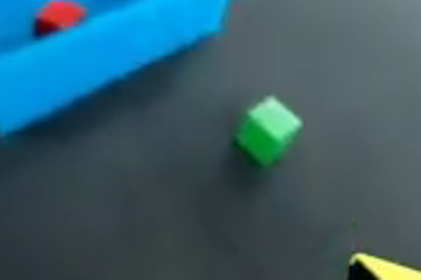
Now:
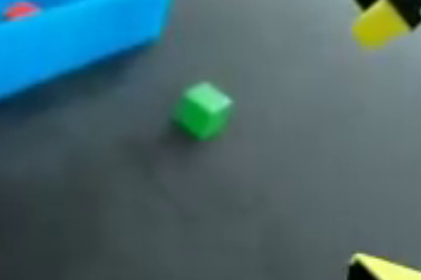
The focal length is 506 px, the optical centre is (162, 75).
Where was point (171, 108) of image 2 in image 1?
[233, 128]
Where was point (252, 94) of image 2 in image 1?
[321, 108]
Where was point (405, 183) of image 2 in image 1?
out of view
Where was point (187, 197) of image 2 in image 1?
[248, 243]
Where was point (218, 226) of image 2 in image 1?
[280, 277]
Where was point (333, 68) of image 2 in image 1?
[409, 61]
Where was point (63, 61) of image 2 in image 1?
[108, 72]
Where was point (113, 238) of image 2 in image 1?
out of view
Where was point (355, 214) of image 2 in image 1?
out of view
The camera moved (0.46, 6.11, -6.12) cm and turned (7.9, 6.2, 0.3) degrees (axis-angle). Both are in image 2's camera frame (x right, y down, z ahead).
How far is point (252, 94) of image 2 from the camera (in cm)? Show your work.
Same point in image 1: (321, 108)
Lens distortion: too large to triangulate
Depth by eye ≈ 48.4 cm
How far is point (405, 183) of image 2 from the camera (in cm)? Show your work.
Same point in image 1: out of view, so can't triangulate
Depth by eye ≈ 42.6 cm
